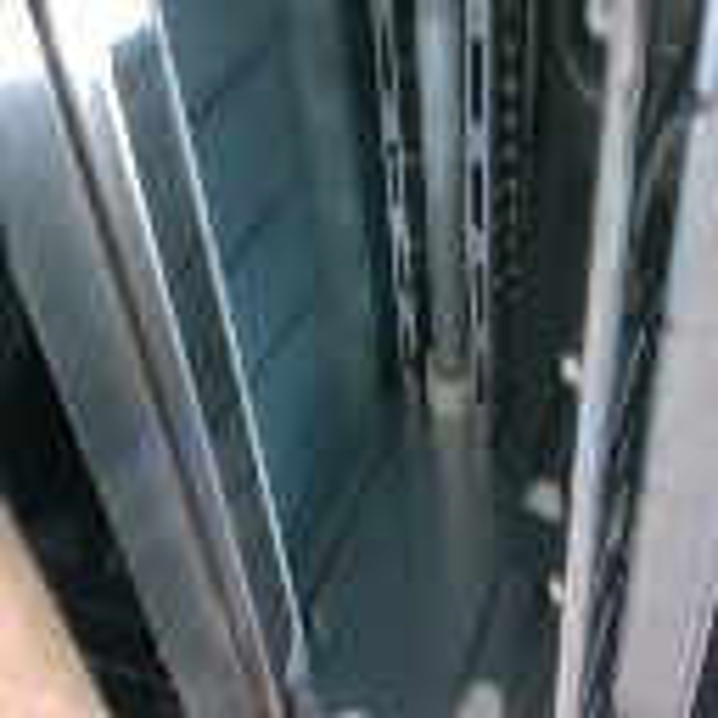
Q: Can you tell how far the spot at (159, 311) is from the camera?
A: around 11.3 centimetres
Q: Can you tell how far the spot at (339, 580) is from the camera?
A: around 19.7 centimetres
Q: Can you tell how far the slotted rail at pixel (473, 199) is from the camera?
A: around 18.3 centimetres
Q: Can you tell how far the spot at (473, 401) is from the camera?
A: around 21.4 centimetres
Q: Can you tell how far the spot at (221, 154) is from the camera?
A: around 13.2 centimetres
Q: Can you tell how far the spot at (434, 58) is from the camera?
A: around 17.1 centimetres
